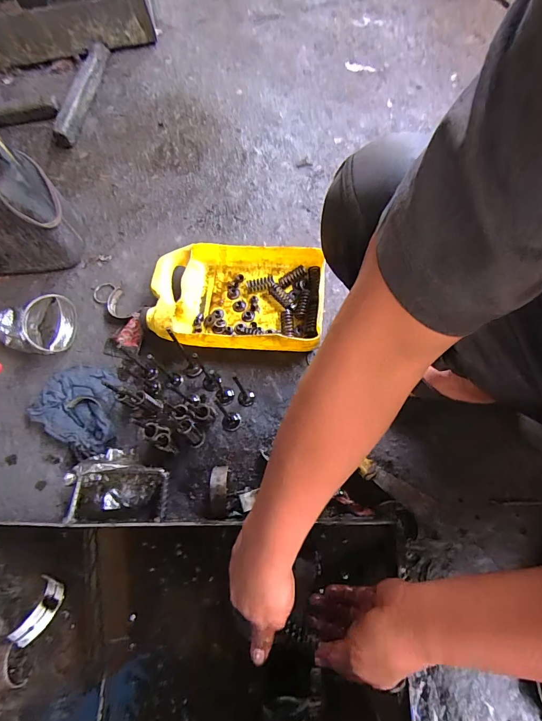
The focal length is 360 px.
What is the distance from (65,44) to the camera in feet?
2.849

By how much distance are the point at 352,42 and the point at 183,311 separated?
880mm

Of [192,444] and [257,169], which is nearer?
[192,444]

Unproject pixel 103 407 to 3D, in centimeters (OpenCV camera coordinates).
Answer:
(-26.8, 7.4, 59.7)

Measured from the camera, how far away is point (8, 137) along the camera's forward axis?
845 millimetres

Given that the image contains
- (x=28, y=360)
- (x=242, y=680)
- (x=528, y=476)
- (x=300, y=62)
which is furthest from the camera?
(x=300, y=62)

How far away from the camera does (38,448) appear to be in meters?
0.587

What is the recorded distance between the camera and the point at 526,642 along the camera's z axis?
0.254 metres

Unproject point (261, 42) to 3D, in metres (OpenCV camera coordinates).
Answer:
(-0.023, -0.823, 0.915)

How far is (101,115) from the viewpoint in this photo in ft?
2.758

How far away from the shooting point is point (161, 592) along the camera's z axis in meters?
0.491

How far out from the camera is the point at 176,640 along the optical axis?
472 millimetres

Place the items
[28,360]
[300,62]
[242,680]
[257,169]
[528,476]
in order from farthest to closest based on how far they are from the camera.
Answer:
[300,62] > [257,169] > [28,360] > [528,476] > [242,680]

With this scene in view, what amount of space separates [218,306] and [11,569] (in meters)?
0.484

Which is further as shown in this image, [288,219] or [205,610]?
[288,219]

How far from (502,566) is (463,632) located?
26.8 cm

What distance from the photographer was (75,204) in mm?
746

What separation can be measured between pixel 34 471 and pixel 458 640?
0.589 meters

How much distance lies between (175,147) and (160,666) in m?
0.914

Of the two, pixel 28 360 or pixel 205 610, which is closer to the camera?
pixel 205 610

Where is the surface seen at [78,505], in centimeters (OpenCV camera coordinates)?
(-26.2, 19.6, 51.2)

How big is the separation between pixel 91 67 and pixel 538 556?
4.153ft

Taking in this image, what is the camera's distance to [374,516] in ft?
1.640
